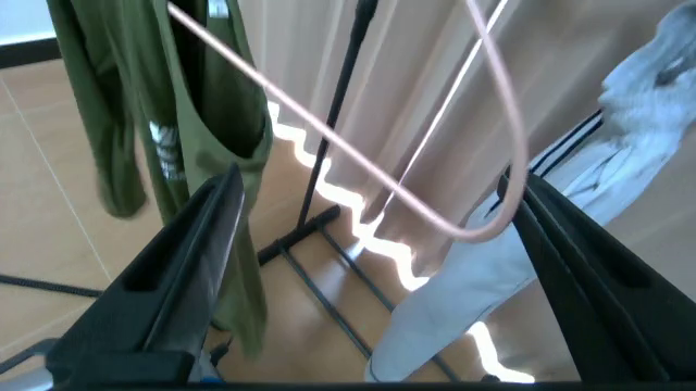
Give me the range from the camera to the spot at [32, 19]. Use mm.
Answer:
1401 millimetres
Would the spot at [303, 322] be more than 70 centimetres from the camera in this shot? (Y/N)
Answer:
Y
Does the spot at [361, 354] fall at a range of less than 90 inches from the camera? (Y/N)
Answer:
Y
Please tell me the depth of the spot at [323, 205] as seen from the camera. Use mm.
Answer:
1270 millimetres
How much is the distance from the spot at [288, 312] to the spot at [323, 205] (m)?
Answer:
0.393 metres
